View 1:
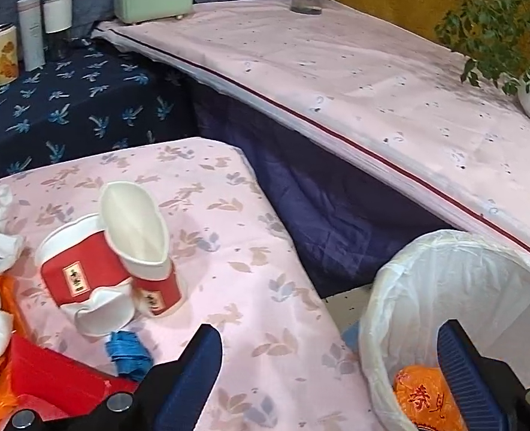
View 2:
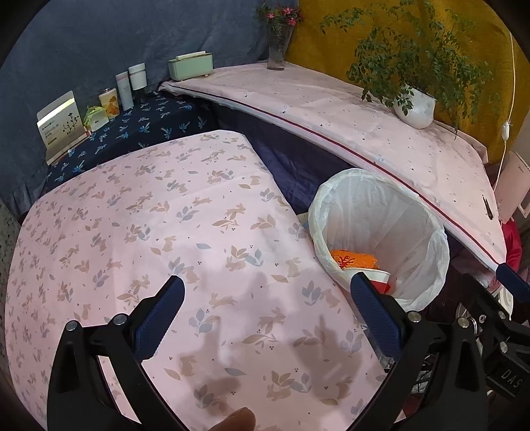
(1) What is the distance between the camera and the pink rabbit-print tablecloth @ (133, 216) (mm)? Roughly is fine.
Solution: about 274 millimeters
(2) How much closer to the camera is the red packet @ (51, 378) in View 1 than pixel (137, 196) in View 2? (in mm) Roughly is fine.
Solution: 131 millimeters
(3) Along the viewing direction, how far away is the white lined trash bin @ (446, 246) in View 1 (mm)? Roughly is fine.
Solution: about 327 millimeters
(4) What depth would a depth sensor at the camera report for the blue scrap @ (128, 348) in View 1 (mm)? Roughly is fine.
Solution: about 224 millimeters
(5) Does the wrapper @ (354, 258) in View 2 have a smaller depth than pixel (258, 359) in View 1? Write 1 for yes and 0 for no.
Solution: 0
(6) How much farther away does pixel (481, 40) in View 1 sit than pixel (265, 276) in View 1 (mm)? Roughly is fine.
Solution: about 182 millimeters
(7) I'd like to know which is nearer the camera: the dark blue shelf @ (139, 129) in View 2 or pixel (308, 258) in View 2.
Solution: pixel (308, 258) in View 2
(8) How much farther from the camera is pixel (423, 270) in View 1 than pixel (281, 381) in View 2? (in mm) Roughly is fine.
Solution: 183 millimeters
